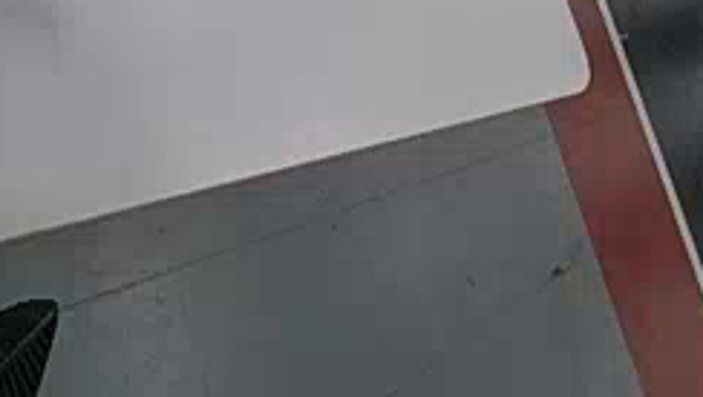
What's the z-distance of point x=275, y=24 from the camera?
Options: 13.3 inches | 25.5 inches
13.3 inches
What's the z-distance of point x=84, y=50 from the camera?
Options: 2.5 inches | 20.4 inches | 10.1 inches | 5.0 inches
10.1 inches
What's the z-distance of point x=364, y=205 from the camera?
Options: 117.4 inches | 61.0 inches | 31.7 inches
61.0 inches
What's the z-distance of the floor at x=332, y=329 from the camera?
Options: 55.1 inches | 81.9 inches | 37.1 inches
55.1 inches
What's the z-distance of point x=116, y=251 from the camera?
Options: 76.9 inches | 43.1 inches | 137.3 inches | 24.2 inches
43.1 inches
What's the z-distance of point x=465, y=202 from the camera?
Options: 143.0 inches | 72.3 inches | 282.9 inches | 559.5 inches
72.3 inches
